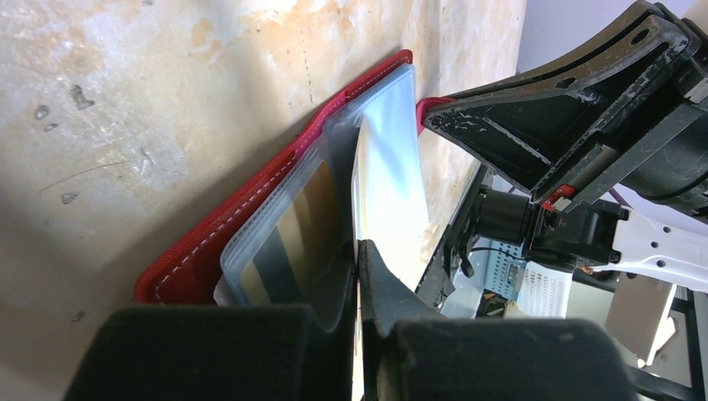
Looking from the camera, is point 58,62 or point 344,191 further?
point 344,191

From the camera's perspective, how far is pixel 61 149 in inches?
2.59

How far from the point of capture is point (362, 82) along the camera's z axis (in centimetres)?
15.2

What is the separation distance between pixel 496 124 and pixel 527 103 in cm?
2.1

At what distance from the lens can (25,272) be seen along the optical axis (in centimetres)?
6.5

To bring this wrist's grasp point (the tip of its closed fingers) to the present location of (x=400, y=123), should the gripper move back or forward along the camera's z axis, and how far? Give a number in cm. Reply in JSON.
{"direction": "forward", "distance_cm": 3.2}

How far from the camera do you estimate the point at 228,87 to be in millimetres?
95

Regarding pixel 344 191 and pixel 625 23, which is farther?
pixel 625 23

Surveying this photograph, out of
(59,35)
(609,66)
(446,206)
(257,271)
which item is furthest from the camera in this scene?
(446,206)

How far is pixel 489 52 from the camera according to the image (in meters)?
0.368

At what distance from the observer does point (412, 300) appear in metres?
0.086

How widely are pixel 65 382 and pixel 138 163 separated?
49 mm

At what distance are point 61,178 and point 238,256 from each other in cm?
4.2

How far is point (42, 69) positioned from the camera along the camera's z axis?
61mm

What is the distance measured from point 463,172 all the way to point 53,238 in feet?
1.212

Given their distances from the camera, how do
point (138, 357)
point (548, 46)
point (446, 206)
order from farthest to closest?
point (548, 46)
point (446, 206)
point (138, 357)

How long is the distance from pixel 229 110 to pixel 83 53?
0.035 metres

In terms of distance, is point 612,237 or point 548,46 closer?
point 612,237

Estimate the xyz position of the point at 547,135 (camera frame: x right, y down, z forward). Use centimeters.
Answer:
(10.6, -3.7, 20.3)

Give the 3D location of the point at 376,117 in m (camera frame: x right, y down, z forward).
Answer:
(0.008, -0.037, 0.161)

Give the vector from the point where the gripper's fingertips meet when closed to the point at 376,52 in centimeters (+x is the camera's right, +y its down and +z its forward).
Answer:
(0.8, -8.6, 1.2)

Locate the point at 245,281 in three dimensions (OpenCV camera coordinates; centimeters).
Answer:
(-3.2, 2.3, 10.0)

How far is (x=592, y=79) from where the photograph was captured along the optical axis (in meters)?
0.171

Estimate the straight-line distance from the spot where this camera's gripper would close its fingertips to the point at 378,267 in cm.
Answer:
3.8

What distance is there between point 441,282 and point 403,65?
0.284m

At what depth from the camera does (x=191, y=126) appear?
0.088 m

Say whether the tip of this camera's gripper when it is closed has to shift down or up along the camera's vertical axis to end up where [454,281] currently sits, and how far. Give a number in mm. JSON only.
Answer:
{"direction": "down", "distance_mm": 87}
